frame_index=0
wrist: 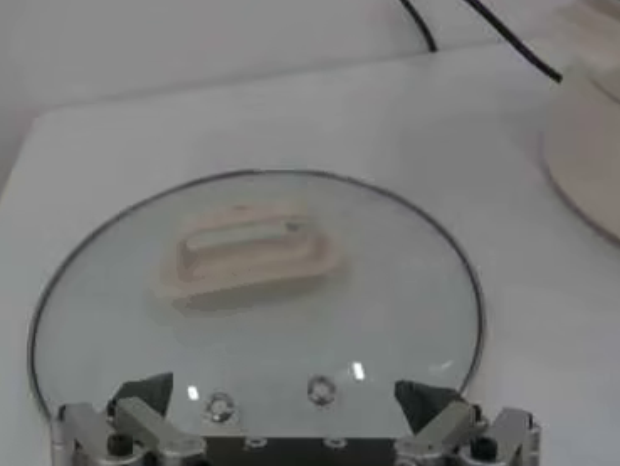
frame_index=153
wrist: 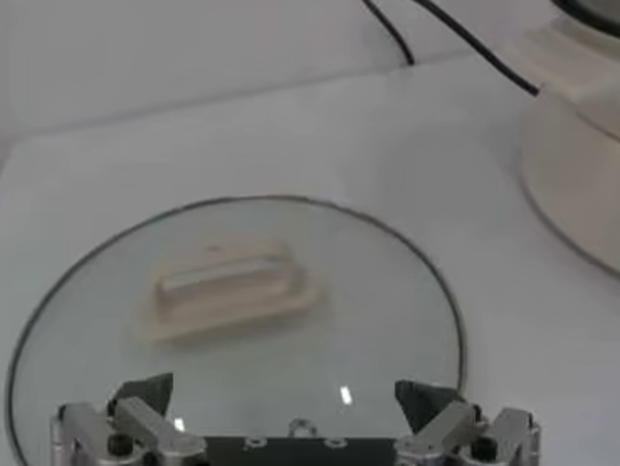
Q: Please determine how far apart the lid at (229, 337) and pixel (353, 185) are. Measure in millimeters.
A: About 187mm.
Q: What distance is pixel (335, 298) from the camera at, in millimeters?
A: About 358mm.
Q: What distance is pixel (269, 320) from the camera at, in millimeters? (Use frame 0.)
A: About 328mm.
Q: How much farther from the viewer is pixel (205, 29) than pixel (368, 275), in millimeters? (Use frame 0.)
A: About 222mm.
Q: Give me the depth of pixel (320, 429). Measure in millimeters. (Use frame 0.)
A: About 276mm.
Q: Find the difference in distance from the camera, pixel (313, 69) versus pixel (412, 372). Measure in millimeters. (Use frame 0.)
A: About 331mm.
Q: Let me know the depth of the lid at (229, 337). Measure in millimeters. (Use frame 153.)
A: About 334mm.
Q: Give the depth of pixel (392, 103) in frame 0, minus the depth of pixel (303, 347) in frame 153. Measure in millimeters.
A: 226mm.
